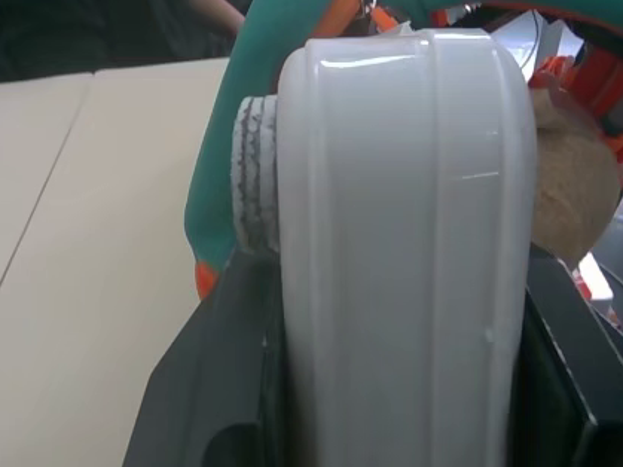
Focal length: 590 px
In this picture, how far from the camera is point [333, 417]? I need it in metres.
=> About 0.07 metres
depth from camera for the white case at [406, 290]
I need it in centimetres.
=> About 6 centimetres
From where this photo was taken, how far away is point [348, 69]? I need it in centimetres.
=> About 6 centimetres
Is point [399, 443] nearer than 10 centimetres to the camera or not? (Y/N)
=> Y
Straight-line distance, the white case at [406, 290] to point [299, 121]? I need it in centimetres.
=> About 2 centimetres
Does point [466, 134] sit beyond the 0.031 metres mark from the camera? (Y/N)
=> Y
